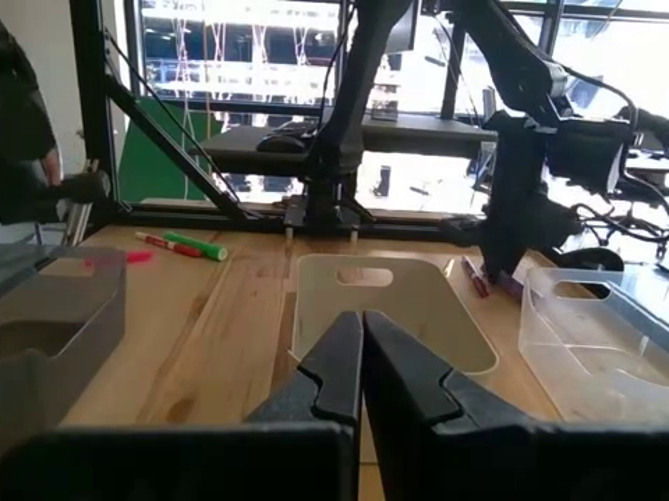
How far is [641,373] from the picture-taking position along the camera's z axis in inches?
17.09

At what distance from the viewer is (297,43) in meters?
3.334

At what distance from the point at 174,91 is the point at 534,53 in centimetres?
336.5

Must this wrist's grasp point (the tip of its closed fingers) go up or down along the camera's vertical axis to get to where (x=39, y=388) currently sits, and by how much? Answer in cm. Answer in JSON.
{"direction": "down", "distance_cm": 7.1}

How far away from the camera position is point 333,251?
699 mm

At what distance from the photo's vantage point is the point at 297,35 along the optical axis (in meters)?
3.320

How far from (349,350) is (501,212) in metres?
0.517

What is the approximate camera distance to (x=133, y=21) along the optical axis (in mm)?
3218

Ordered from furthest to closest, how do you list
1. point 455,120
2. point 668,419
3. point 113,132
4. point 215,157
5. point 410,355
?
point 455,120 > point 215,157 > point 113,132 > point 668,419 > point 410,355

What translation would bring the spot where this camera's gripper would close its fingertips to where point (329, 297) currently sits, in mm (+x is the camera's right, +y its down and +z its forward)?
(-13, 29, 350)

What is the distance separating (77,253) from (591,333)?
1.788 feet

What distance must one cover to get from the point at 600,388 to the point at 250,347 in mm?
290

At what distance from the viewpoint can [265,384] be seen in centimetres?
38.3

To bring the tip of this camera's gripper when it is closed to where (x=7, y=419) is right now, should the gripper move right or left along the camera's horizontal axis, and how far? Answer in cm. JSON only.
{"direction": "left", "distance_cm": 21.3}

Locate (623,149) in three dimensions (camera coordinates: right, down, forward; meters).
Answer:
(0.294, -0.103, 0.466)

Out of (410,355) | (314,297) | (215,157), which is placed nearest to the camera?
(410,355)

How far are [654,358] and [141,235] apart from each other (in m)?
0.675

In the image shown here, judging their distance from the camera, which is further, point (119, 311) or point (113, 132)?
point (113, 132)

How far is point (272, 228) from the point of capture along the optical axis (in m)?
0.759

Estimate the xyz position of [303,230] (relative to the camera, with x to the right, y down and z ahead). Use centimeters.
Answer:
(-5.2, -3.3, 74.7)

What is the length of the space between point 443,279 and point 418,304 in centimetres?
5.1

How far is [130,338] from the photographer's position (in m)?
0.433

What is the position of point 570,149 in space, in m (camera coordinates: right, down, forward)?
(0.250, -0.107, 0.485)

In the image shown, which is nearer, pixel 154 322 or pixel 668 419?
pixel 668 419

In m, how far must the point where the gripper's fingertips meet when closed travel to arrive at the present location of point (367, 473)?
0.232

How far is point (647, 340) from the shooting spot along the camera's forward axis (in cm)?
48.2

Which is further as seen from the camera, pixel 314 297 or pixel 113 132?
pixel 113 132
